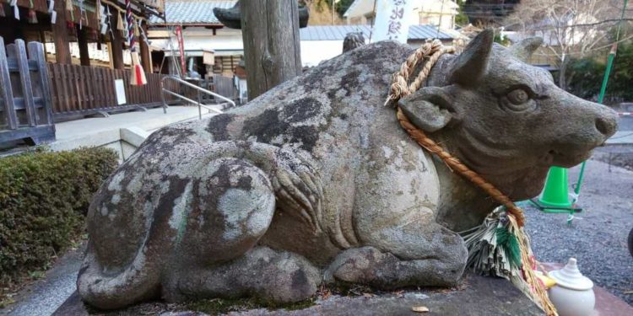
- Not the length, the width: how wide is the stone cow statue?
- 1.6 feet
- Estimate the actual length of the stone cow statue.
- 4.0 feet
